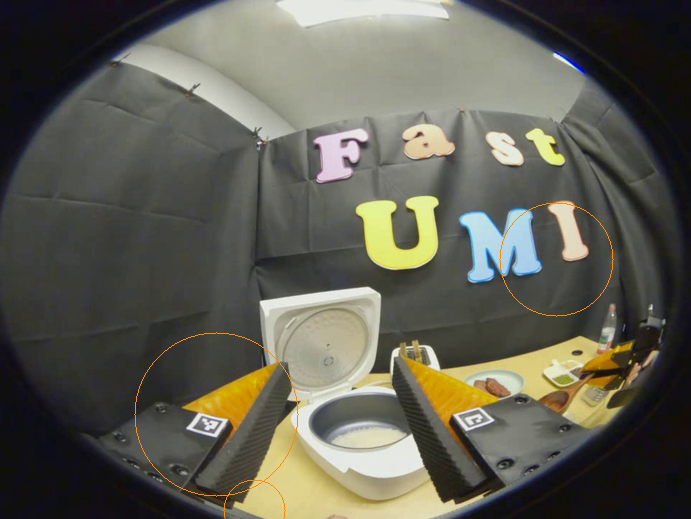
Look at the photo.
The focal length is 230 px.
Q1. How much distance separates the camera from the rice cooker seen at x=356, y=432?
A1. 15.8 inches.

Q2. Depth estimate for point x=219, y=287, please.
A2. 35.1 inches.

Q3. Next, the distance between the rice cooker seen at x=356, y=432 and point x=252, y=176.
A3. 56.8 inches.

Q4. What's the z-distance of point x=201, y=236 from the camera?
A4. 32.8 inches.

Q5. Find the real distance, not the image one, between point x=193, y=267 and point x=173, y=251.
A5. 4.6 inches.

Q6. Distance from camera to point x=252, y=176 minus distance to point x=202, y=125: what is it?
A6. 16.4 inches.

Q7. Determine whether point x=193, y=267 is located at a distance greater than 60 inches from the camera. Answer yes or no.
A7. No.

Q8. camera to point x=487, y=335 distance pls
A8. 30.8 inches.

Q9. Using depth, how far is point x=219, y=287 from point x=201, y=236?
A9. 10.4 inches.

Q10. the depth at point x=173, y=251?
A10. 26.9 inches.

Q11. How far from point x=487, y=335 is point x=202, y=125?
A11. 68.3 inches.

